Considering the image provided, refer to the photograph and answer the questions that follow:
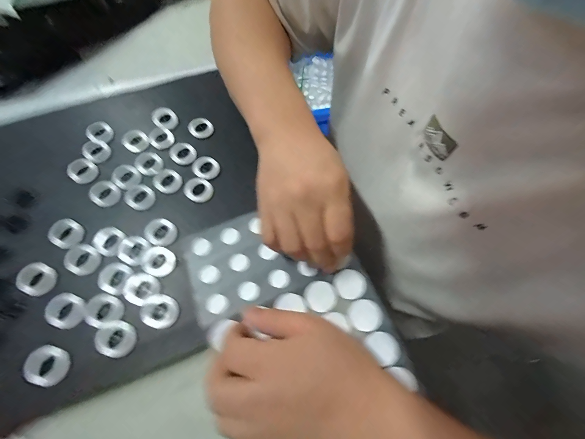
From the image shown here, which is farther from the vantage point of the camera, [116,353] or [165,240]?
[165,240]

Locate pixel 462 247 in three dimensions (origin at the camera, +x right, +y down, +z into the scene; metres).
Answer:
(0.141, 0.023, 0.214)

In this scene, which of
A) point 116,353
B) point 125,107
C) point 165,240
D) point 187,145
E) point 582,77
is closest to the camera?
point 582,77

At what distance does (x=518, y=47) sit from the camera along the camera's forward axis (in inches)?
5.92

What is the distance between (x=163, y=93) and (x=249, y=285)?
305mm

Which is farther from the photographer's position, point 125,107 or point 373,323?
point 125,107

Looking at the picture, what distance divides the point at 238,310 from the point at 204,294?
38 millimetres

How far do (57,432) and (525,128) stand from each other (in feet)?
1.315

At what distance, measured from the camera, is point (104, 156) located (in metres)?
0.318

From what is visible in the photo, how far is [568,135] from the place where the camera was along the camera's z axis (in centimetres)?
13.8

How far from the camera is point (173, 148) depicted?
31.9 centimetres

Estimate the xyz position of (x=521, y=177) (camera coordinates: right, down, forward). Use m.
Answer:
(0.141, -0.026, 0.159)

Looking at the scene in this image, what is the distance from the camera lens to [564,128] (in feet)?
0.457

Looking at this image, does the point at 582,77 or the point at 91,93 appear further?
the point at 91,93

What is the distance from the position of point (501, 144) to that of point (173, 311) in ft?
0.950

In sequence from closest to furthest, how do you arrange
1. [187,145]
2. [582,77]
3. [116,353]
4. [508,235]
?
[582,77]
[508,235]
[116,353]
[187,145]

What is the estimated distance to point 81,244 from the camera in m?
0.266

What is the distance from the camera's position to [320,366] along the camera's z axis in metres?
0.176

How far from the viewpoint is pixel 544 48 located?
0.142 m

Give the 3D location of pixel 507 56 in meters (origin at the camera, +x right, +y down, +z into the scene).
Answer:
(0.130, -0.098, 0.156)

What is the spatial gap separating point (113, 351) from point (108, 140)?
0.828 ft

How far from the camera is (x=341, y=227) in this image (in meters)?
0.208

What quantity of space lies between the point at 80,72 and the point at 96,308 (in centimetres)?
36.2
